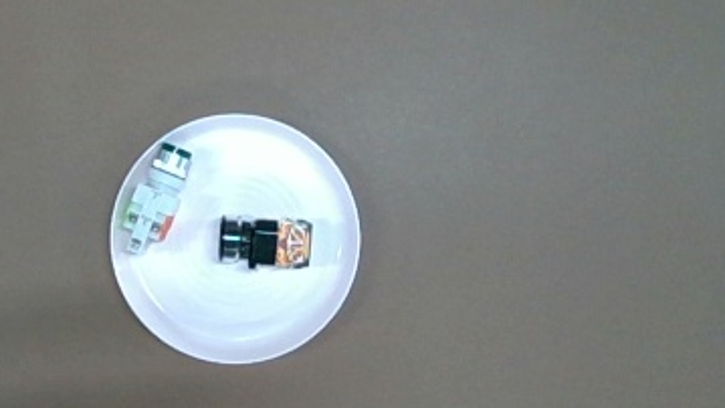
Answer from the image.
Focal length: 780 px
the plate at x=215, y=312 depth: 23.4 in.
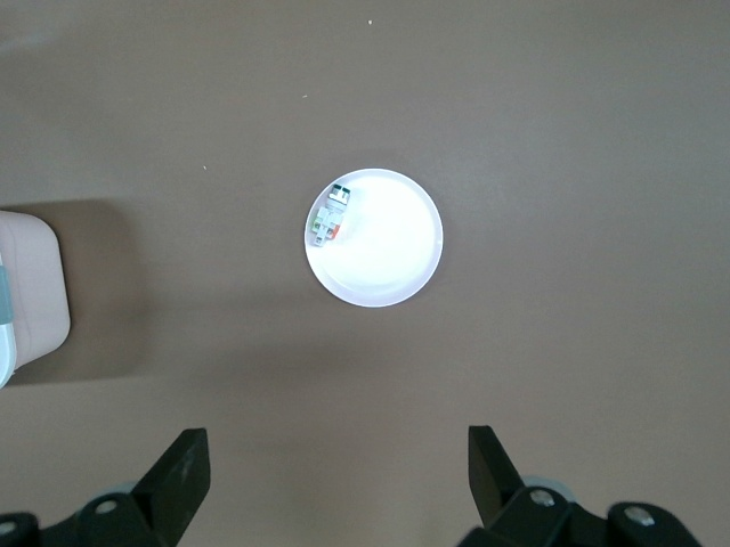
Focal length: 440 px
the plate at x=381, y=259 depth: 23.9 in.
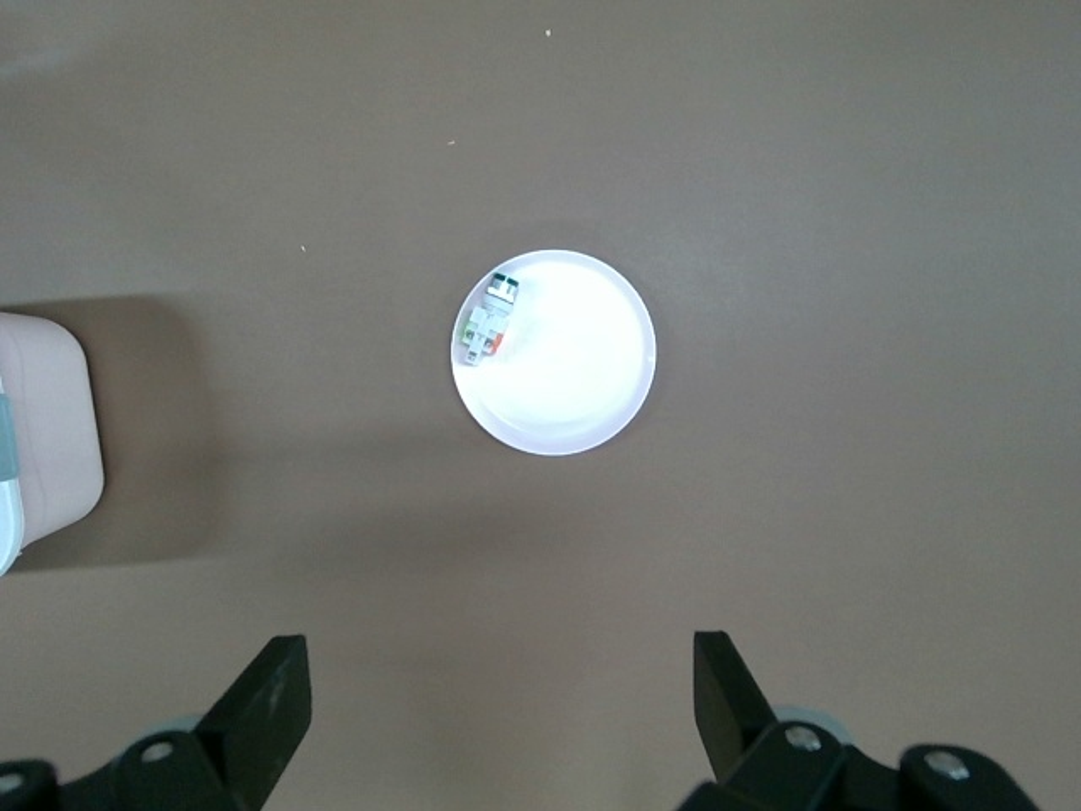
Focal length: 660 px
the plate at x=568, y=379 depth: 23.9 in.
